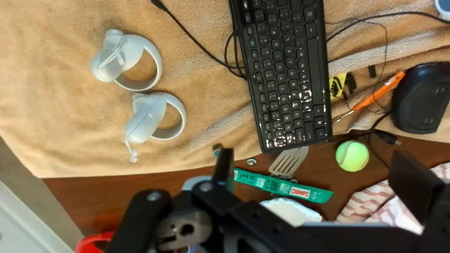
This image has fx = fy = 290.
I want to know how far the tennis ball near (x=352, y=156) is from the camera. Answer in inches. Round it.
22 inches.

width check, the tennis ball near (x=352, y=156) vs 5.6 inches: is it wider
No.

